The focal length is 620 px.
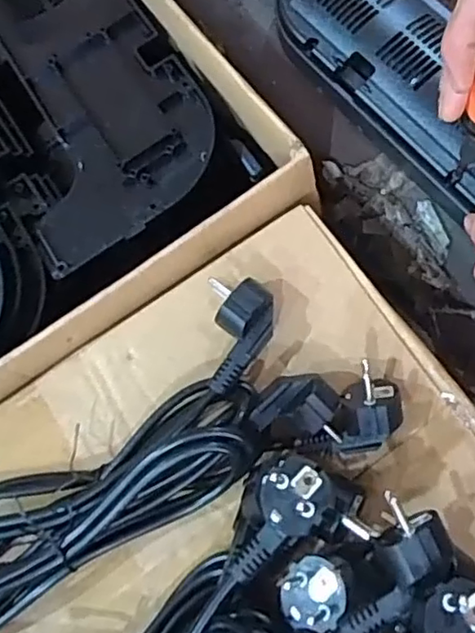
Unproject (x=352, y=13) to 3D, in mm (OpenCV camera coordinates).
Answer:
(91, -244, 461)

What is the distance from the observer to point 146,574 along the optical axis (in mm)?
417

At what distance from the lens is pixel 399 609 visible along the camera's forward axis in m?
0.328

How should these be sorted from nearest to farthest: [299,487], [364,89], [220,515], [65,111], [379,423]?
[299,487], [379,423], [220,515], [364,89], [65,111]

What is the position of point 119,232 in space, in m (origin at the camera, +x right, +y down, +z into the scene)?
(-0.088, -0.068, 0.485)

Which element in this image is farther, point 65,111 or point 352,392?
point 65,111

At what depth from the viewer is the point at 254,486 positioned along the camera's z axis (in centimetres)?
37.2

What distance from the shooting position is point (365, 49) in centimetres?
45.8

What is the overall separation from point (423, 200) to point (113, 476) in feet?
0.980

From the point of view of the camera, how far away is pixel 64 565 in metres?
0.389

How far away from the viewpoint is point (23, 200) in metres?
0.510

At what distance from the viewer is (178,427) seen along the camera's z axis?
16.12 inches

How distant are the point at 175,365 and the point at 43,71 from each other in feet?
0.928

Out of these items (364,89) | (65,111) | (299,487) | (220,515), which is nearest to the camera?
(299,487)

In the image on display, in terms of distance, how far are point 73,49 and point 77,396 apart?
29.2 cm

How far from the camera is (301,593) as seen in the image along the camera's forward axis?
1.156 feet

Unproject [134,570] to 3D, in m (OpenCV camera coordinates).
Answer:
(-0.059, 0.149, 0.417)

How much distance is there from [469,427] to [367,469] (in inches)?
2.74

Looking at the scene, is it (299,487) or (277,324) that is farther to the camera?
(277,324)

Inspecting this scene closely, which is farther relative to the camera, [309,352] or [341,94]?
[341,94]

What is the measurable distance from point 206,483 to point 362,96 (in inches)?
11.89

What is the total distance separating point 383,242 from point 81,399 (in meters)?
0.262

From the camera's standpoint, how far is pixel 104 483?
0.405 metres
